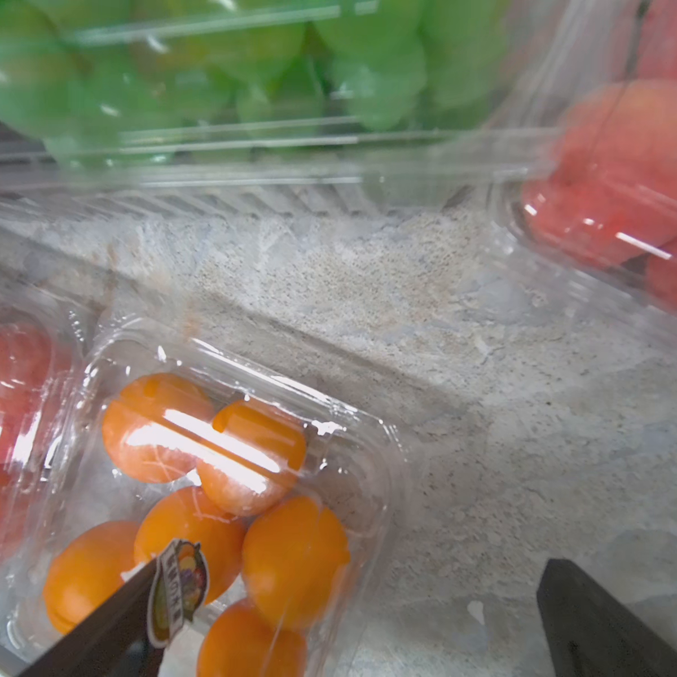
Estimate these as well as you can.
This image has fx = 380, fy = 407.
Q1. Does the orange box seen at (207, 467) come after or before the image centre in a left-to-right scan?
A: before
B: after
A1. A: before

Q2. From the camera's perspective, if the gripper moves sideways to knock the round sticker seen at (176, 587) aside, is the gripper side farthest from the round sticker seen at (176, 587) its left or right?
A: right
B: left
A2. A: right

